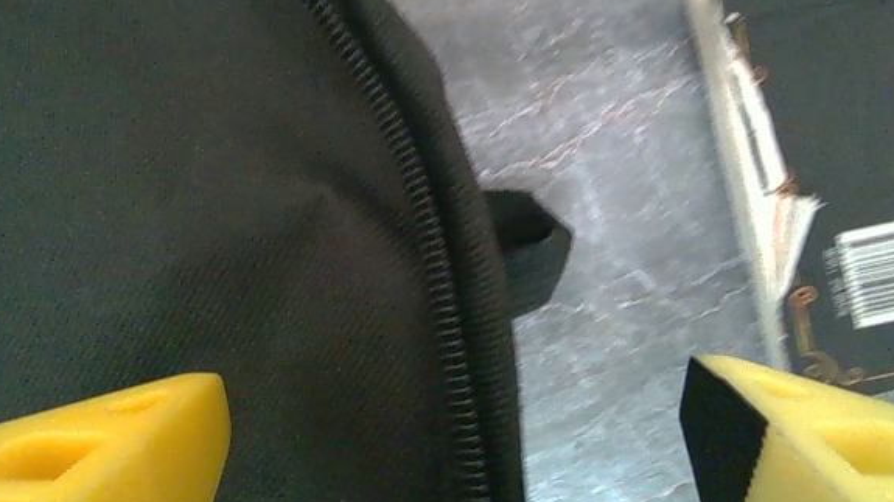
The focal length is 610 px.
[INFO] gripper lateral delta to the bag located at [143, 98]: left: 9 centimetres
